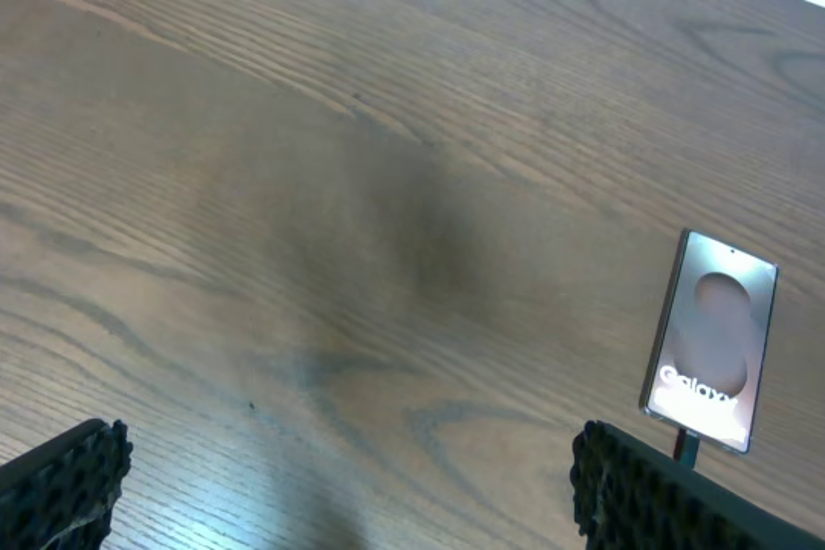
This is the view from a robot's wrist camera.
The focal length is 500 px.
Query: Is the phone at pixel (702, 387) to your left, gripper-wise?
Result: No.
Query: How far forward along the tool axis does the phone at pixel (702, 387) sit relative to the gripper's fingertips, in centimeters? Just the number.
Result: 22.7
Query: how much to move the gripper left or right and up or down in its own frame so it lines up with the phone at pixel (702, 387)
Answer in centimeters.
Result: 26.6 to the right / 16.7 down
